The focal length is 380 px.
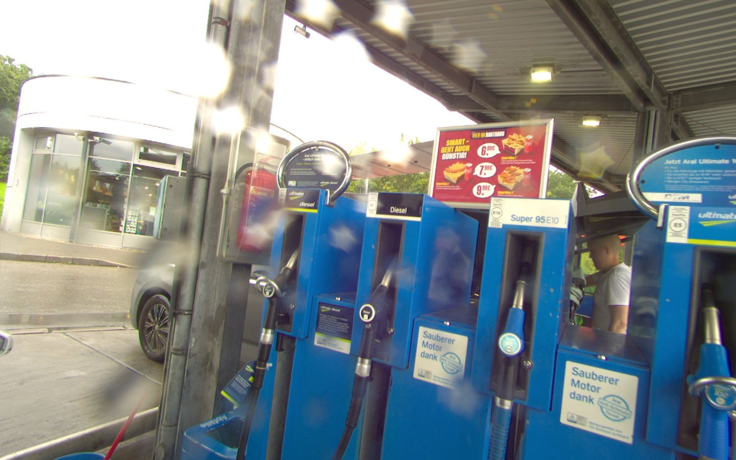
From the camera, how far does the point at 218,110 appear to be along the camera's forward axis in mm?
2053

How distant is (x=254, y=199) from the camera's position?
1834 mm

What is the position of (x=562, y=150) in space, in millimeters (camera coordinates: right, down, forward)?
(655, -292, 1281)

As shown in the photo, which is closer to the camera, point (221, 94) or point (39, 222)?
point (221, 94)

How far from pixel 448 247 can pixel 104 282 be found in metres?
8.60

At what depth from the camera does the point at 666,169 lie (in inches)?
282

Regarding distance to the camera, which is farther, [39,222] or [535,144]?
[39,222]

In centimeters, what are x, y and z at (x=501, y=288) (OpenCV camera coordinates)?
(80, 28, 229)

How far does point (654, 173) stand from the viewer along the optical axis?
721cm

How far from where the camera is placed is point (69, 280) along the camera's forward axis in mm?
7457

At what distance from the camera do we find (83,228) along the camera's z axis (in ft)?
43.0

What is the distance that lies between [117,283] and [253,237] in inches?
301

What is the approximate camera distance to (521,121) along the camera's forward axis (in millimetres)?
1324

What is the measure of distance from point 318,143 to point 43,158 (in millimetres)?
17756

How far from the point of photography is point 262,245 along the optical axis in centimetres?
181

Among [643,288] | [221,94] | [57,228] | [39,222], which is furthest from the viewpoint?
[39,222]

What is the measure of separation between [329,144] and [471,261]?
751 mm

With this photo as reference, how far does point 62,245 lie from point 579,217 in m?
14.4

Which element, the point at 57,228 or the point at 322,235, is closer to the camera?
the point at 322,235

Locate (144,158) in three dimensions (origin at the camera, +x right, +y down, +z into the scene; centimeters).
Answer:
(-967, -338, 1626)

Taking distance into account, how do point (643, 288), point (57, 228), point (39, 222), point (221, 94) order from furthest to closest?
point (39, 222)
point (57, 228)
point (221, 94)
point (643, 288)

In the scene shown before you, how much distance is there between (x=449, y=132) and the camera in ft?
4.25

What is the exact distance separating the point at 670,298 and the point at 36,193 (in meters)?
18.7
